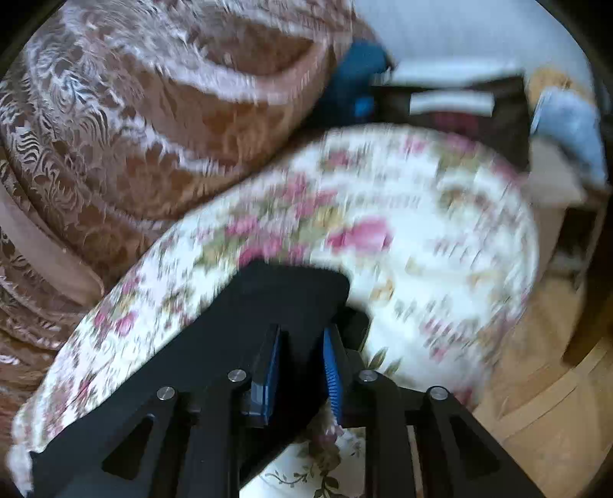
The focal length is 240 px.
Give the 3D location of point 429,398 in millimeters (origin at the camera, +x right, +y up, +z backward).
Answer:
(43, -44, -61)

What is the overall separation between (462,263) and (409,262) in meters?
0.048

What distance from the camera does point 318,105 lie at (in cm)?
49.1

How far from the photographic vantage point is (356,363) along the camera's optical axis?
0.086 m

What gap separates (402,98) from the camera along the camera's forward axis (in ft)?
1.401

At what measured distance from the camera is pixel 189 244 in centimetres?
38.5

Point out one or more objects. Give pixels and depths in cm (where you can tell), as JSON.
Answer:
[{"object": "bedspread", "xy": [421, 249], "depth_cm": 18.6}, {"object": "wooden floor", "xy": [544, 421]}, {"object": "pants", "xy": [283, 295]}]

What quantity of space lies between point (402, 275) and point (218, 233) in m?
0.298

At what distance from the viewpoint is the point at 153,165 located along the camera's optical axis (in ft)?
1.270

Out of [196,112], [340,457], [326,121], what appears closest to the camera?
[340,457]

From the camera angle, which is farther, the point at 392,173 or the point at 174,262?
the point at 174,262

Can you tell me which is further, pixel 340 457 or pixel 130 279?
pixel 130 279

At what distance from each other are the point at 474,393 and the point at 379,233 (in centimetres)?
16.7

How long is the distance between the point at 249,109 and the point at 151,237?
38.5 centimetres

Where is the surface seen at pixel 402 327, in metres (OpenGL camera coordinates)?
(0.067, -0.040, -0.143)

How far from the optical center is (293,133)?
494 millimetres

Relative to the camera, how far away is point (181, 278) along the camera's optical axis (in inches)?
12.66

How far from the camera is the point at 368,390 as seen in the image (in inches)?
2.71
